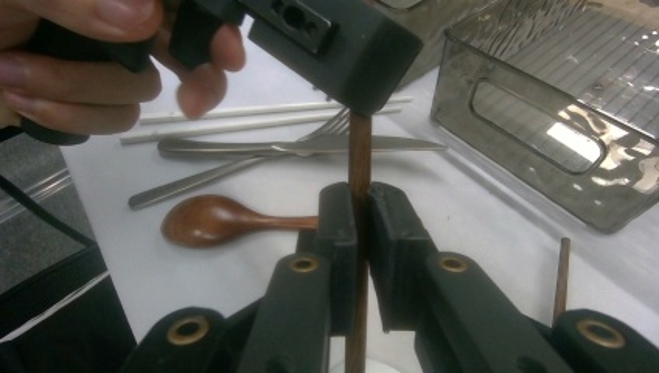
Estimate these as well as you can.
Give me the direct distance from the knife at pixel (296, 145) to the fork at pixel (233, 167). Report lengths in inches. My estimate is 2.1 inches.
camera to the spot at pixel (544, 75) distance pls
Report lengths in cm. Around 29.7 centimetres.
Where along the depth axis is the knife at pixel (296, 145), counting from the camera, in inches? Depth: 10.3 inches.
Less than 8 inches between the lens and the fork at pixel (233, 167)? no
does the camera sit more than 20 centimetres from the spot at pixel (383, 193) no
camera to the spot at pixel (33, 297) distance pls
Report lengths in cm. Maybe 33.3 centimetres.
